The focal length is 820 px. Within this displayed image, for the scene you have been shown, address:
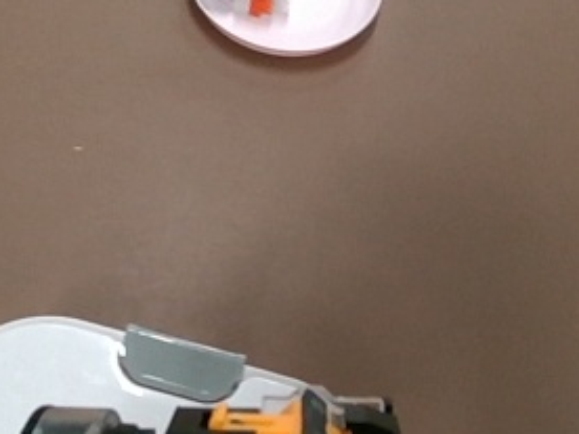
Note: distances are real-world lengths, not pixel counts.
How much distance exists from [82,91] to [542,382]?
1.432 feet

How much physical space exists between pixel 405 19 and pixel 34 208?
38.5 cm

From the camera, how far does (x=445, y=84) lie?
2.427 ft

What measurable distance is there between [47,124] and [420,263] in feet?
1.06

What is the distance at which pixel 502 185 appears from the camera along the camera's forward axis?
0.70 m

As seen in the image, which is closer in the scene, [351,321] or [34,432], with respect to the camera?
[34,432]

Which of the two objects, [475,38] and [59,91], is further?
[475,38]

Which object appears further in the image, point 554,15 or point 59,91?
point 554,15

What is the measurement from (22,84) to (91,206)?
13.3 centimetres

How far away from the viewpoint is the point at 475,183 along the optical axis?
69.4 cm

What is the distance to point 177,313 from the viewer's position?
601 millimetres

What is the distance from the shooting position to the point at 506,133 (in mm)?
723

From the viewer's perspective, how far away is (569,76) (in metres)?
0.77

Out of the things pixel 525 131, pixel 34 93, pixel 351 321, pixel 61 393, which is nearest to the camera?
pixel 61 393

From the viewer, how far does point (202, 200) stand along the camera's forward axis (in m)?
0.65

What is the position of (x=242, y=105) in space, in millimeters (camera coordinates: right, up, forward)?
(-41, 96, 698)

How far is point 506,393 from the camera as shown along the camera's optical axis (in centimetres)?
60.8

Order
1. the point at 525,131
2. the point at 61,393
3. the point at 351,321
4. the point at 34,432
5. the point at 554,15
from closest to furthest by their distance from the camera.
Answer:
1. the point at 34,432
2. the point at 61,393
3. the point at 351,321
4. the point at 525,131
5. the point at 554,15

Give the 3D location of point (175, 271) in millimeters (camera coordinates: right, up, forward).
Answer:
(-87, -41, 617)

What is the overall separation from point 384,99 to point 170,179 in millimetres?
206

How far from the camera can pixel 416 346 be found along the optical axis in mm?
616

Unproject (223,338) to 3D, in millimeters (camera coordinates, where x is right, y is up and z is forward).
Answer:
(-49, -89, 597)

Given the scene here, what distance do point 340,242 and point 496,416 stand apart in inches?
6.86
